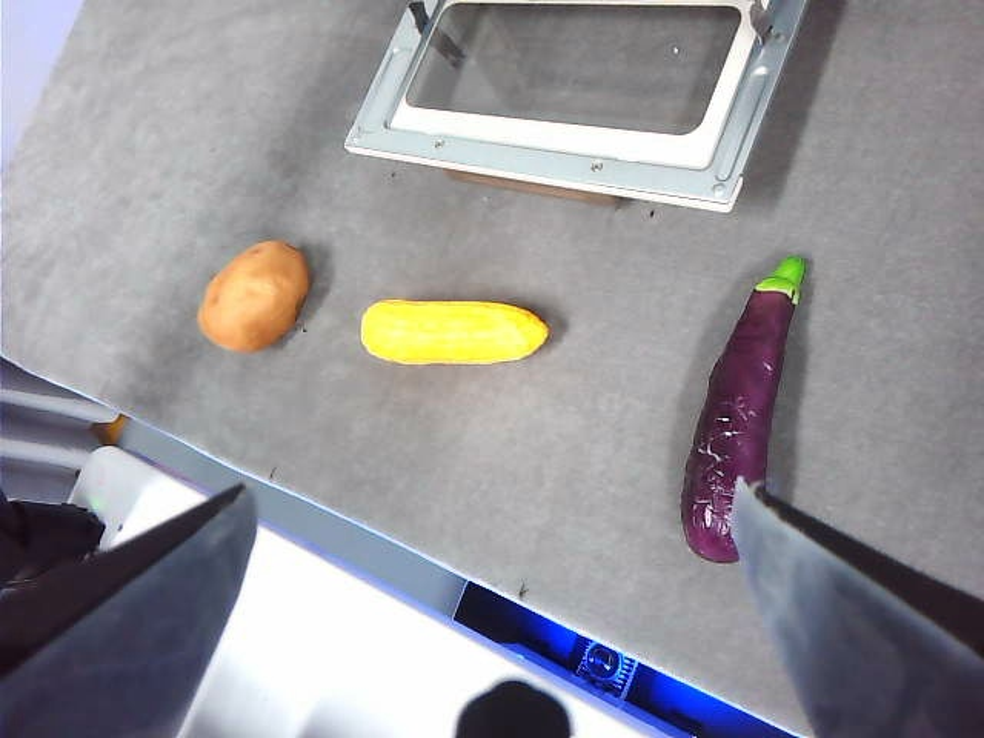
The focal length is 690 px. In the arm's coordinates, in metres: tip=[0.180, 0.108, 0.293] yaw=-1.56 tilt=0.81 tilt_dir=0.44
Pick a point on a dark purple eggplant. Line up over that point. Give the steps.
Dark purple eggplant: at (741, 406)
Spot straight below the gripper: (715, 595)
Offset right in the picture ≈ 0.027 m
Offset up in the picture ≈ 0.090 m
Picture right, in the arm's axes = (cos(yaw), sin(yaw)) = (cos(-1.56), sin(-1.56)) = (0.011, -1.000)
Picture up, in the arm's axes = (-sin(yaw), cos(yaw)) = (1.000, 0.011)
Move = offset right · picture right + offset up · picture up = 0.027 · (0.011, -1.000) + 0.090 · (1.000, 0.011) = (0.090, -0.026) m
Target = tip + move = (0.180, 0.108) + (0.090, -0.026) = (0.270, 0.082) m
Length of the move = √(0.090² + (-0.026)²) = 0.094 m
Lined up before moving (within 0.02 m)? 0.094 ≥ 0.02, so no
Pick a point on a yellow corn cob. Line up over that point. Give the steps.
Yellow corn cob: at (454, 329)
Spot straight below the gripper: (715, 595)
Offset right in the picture ≈ -0.141 m
Offset up in the picture ≈ 0.159 m
Picture right, in the arm's axes = (cos(yaw), sin(yaw)) = (cos(-1.56), sin(-1.56)) = (0.011, -1.000)
Picture up, in the arm's axes = (-sin(yaw), cos(yaw)) = (1.000, 0.011)
Move = offset right · picture right + offset up · picture up = -0.141 · (0.011, -1.000) + 0.159 · (1.000, 0.011) = (0.157, 0.143) m
Target = tip + move = (0.180, 0.108) + (0.157, 0.143) = (0.337, 0.251) m
Length of the move = √(0.157² + 0.143²) = 0.212 m
Lined up before moving (within 0.02 m)? 0.212 ≥ 0.02, so no
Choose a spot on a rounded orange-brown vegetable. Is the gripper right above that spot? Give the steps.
Rounded orange-brown vegetable: at (254, 294)
Spot straight below the gripper: (715, 595)
Offset right in the picture ≈ -0.302 m
Offset up in the picture ≈ 0.207 m
Picture right, in the arm's axes = (cos(yaw), sin(yaw)) = (cos(-1.56), sin(-1.56)) = (0.011, -1.000)
Picture up, in the arm's axes = (-sin(yaw), cos(yaw)) = (1.000, 0.011)
Move = offset right · picture right + offset up · picture up = -0.302 · (0.011, -1.000) + 0.207 · (1.000, 0.011) = (0.204, 0.304) m
Target = tip + move = (0.180, 0.108) + (0.204, 0.304) = (0.384, 0.412) m
Length of the move = √(0.204² + 0.304²) = 0.366 m
Lined up (within 0.02 m)? 0.366 ≥ 0.02, so no
